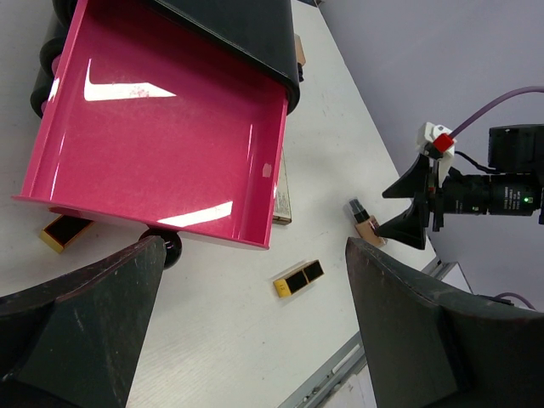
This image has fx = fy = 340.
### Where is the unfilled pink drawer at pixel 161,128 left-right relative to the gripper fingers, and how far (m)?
0.077 m left, roughly.

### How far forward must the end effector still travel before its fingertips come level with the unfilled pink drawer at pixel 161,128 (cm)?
Roughly 13.1 cm ahead of the tips.

